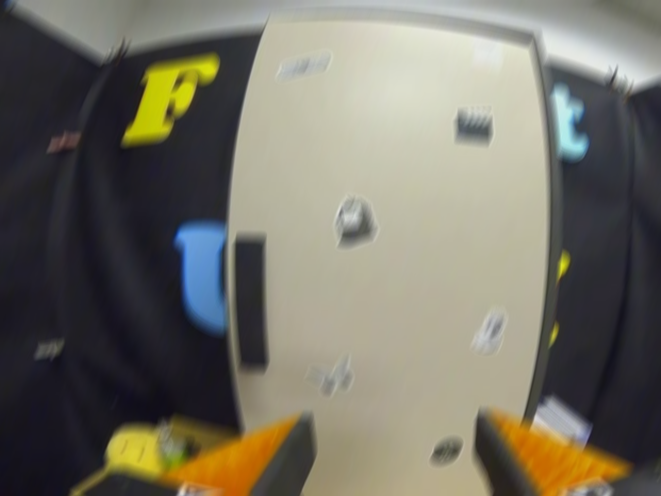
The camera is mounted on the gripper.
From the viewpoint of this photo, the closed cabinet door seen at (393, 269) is 12.0 inches away.
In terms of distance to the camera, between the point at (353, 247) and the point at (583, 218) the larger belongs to the point at (583, 218).
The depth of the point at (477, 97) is 11.9 inches.
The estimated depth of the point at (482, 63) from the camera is 11.8 inches.
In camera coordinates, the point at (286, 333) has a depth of 12.1 inches.
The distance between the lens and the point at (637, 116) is 31.6 inches.
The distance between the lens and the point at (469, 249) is 12.0 inches.
